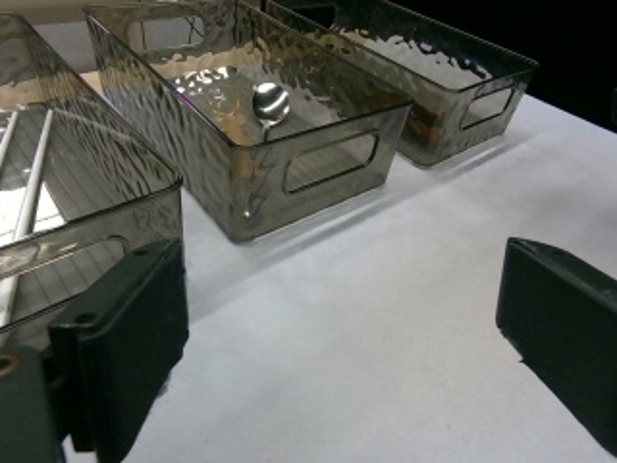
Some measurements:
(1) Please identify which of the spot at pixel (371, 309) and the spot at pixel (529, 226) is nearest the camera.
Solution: The spot at pixel (371, 309).
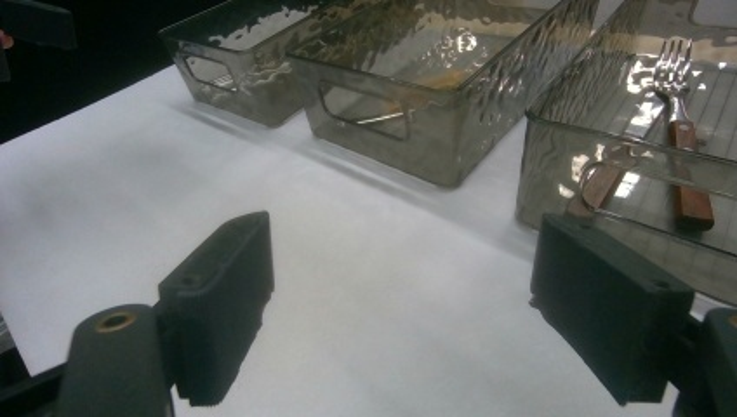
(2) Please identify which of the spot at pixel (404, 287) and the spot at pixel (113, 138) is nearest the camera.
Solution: The spot at pixel (404, 287).
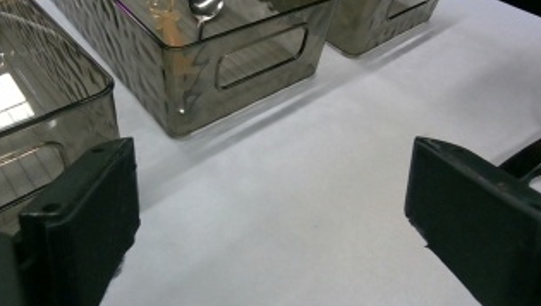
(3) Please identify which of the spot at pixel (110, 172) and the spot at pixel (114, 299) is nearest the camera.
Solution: The spot at pixel (110, 172).
